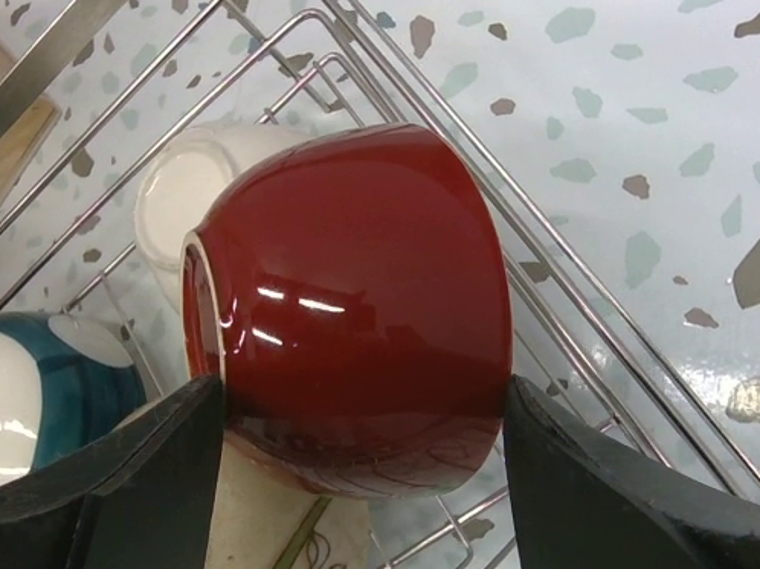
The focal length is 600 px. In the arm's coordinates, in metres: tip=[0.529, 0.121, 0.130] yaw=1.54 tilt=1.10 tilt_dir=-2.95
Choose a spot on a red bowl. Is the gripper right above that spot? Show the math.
Red bowl: pixel (347, 310)
Going straight down, the gripper lands at: (362, 392)
Error right in the picture ≈ 0.008 m (measured in the arm's xy plane; from this camera angle, the point appears left of the landing spot)
Error up in the picture ≈ 0.016 m
Picture right, in the arm's axes = (cos(yaw), sin(yaw)) = (cos(1.54), sin(1.54)) = (0.031, 1.000)
Picture up, in the arm's axes = (-sin(yaw), cos(yaw)) = (-1.000, 0.031)
Move = error right × picture right + error up × picture up = 0.008 × (0.031, 1.000) + 0.016 × (-1.000, 0.031) = (-0.016, 0.008) m
New position = tip + move = (0.529, 0.121) + (-0.016, 0.008) = (0.513, 0.129) m
Distance to move = √((-0.016)² + 0.008²) = 0.018 m
Lined up (within 0.02 m)? 0.018 < 0.02, so yes
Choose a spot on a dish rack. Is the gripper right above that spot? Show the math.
Dish rack: pixel (577, 334)
Going straight down, the gripper lands at: (362, 392)
Error right in the picture ≈ 0.044 m
Error up in the picture ≈ 0.028 m
Picture right, in the arm's axes = (cos(yaw), sin(yaw)) = (cos(1.54), sin(1.54)) = (0.031, 1.000)
Picture up, in the arm's axes = (-sin(yaw), cos(yaw)) = (-1.000, 0.031)
Move = error right × picture right + error up × picture up = 0.044 × (0.031, 1.000) + 0.028 × (-1.000, 0.031) = (-0.027, 0.045) m
New position = tip + move = (0.529, 0.121) + (-0.027, 0.045) = (0.502, 0.166) m
Distance to move = √((-0.027)² + 0.045²) = 0.052 m
Lined up (within 0.02 m)? 0.052 ≥ 0.02, so no
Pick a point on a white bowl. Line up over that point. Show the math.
White bowl: pixel (197, 165)
Going straight down, the gripper lands at: (362, 392)
Error right in the picture ≈ -0.088 m
Error up in the picture ≈ 0.092 m
Picture right, in the arm's axes = (cos(yaw), sin(yaw)) = (cos(1.54), sin(1.54)) = (0.031, 1.000)
Picture up, in the arm's axes = (-sin(yaw), cos(yaw)) = (-1.000, 0.031)
Move = error right × picture right + error up × picture up = -0.088 × (0.031, 1.000) + 0.092 × (-1.000, 0.031) = (-0.095, -0.085) m
New position = tip + move = (0.529, 0.121) + (-0.095, -0.085) = (0.434, 0.036) m
Distance to move = √((-0.095)² + (-0.085)²) = 0.127 m
Lined up already (within 0.02 m)? 0.127 ≥ 0.02, so no
